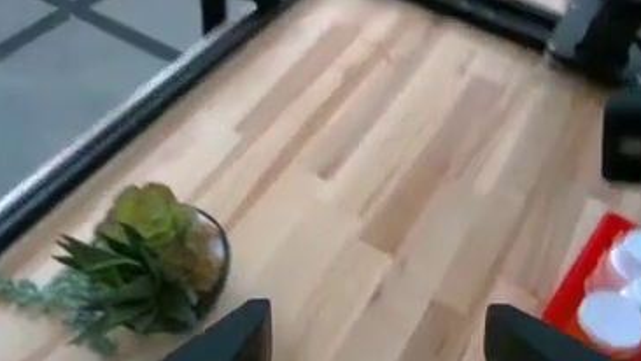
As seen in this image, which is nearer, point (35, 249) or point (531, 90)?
point (35, 249)

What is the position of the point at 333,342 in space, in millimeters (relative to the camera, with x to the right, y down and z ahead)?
(10, 126, 432)

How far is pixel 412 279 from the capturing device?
0.477 metres

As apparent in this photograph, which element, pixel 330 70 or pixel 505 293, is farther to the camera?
pixel 330 70

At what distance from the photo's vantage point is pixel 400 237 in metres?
0.506

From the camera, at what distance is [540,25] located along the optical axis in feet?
2.405

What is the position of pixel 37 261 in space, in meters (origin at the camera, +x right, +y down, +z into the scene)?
(-0.229, 0.067, 0.460)

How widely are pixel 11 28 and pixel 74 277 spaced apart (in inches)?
80.14

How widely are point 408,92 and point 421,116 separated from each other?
0.041m

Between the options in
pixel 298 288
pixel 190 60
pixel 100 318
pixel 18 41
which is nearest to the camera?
pixel 100 318

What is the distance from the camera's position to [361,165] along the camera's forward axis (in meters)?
0.561

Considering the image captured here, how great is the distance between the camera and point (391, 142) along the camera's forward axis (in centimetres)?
58.7

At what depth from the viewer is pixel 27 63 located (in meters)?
1.980

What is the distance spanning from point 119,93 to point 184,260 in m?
1.686

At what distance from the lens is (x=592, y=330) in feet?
1.239

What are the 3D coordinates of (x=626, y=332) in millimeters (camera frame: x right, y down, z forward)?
(212, 105, 378)

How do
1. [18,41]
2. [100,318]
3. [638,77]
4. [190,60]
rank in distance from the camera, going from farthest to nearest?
[18,41]
[638,77]
[190,60]
[100,318]

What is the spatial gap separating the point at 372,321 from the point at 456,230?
0.418 ft

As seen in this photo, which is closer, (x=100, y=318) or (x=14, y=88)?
(x=100, y=318)

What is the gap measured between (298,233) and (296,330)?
3.70 inches

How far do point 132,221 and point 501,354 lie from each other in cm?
34.4

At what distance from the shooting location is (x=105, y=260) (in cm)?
34.5

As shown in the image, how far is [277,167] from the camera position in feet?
1.812
